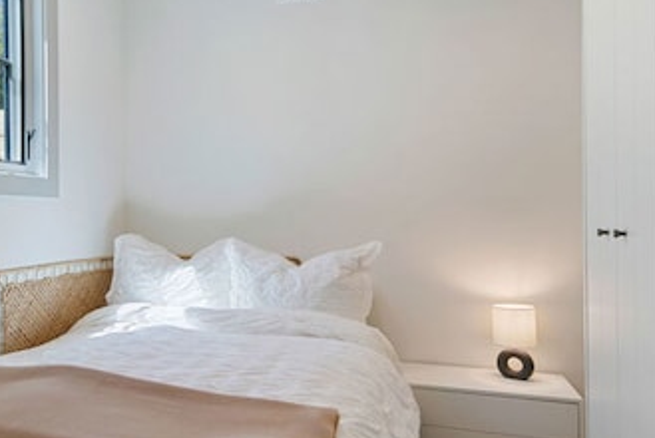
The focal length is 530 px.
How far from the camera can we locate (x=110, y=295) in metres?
2.68

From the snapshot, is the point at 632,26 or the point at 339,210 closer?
the point at 632,26

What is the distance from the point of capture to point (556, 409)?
2426 millimetres

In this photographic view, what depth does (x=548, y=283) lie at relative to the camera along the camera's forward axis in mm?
2800

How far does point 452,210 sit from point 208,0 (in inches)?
73.0

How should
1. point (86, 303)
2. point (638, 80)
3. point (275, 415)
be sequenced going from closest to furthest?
point (275, 415) < point (638, 80) < point (86, 303)

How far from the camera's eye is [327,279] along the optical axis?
2532 mm

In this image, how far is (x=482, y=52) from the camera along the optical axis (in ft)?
9.39

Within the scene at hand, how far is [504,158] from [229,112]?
1.50 metres

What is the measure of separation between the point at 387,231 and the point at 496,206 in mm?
544

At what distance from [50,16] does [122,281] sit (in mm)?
1401

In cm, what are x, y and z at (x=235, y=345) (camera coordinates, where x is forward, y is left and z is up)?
(201, 37, -49)

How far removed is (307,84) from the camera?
2.99 metres

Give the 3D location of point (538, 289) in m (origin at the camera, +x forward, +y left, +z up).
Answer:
(2.81, -0.99, -0.35)

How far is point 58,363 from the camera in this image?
5.44ft

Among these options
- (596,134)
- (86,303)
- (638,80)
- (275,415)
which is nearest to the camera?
(275,415)

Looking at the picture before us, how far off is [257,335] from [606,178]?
138 cm

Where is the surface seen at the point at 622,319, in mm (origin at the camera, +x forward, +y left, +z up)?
(1740, -840, -298)

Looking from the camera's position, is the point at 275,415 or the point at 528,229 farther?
the point at 528,229

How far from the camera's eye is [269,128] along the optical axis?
302 cm

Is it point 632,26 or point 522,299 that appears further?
point 522,299

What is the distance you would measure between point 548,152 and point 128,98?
7.77 feet

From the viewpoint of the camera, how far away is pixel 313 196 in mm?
2977
